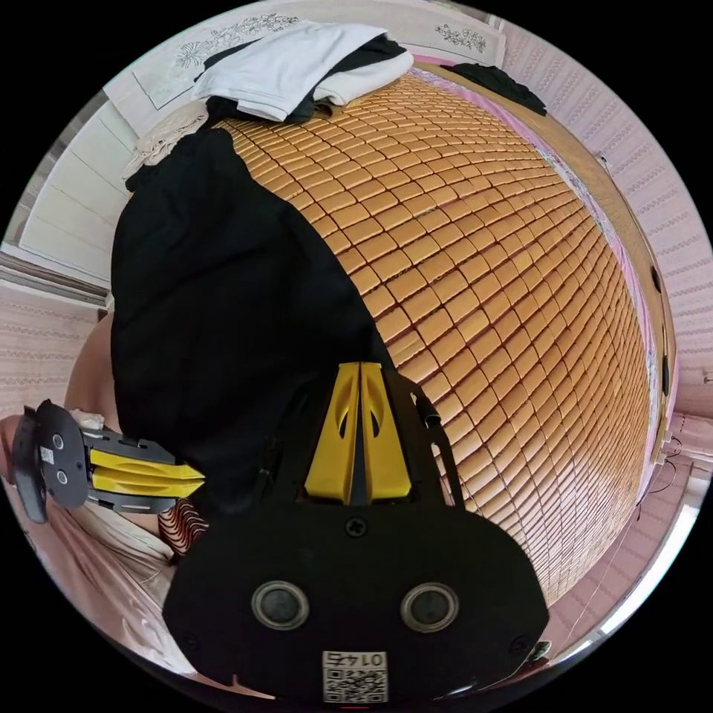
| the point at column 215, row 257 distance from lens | 170 millimeters. |
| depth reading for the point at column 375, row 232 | 186 millimeters. |
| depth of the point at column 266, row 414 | 167 millimeters. |
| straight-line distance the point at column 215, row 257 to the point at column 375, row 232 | 168 millimeters. |
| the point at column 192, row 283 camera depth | 167 millimeters. |
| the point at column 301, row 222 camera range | 180 millimeters. |
